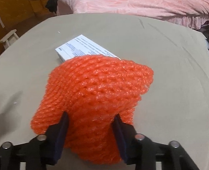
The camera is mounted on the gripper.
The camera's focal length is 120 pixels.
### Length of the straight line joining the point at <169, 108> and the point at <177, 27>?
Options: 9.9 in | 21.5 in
9.9 in

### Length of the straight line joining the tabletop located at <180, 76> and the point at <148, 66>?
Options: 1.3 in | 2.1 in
2.1 in

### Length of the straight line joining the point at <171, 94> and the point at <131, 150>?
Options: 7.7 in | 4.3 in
4.3 in

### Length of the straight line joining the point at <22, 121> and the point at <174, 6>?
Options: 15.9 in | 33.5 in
33.5 in

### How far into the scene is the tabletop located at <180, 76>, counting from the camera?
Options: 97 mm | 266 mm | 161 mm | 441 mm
161 mm

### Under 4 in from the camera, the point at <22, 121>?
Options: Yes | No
No

